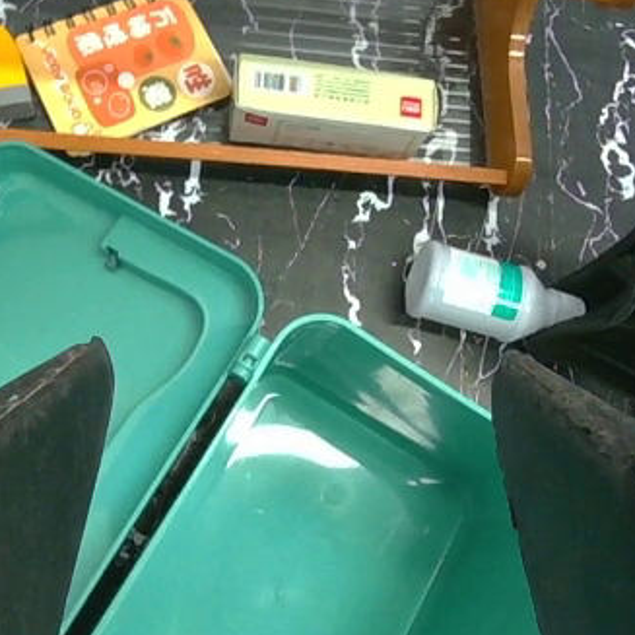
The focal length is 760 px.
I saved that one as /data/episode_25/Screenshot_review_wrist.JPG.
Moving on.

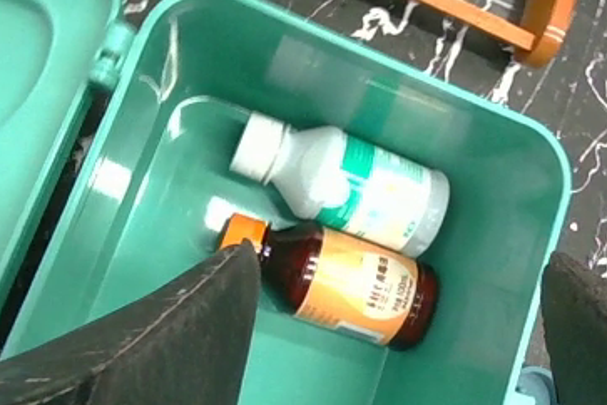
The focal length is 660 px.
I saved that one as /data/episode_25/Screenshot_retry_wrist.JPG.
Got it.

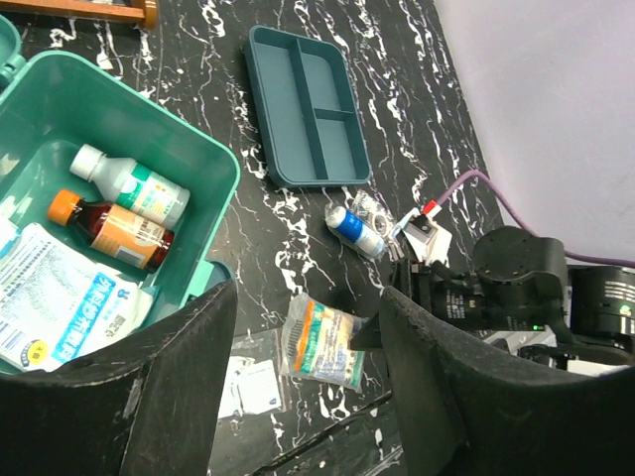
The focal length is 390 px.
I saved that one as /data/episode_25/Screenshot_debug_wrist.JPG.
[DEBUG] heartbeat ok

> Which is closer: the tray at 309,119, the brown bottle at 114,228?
The brown bottle
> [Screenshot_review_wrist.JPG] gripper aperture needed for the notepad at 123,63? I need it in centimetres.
10.6 cm
